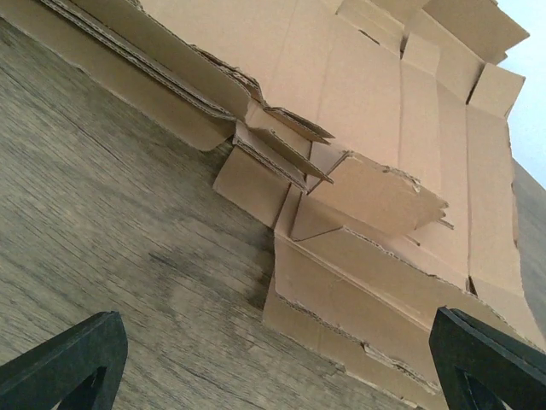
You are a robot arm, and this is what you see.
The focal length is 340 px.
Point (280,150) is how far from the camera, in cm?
22.3
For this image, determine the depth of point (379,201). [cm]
24.2
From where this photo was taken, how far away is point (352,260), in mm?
209
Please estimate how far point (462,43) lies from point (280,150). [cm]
33.8
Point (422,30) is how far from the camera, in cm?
41.6
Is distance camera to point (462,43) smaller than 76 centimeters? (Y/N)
Y
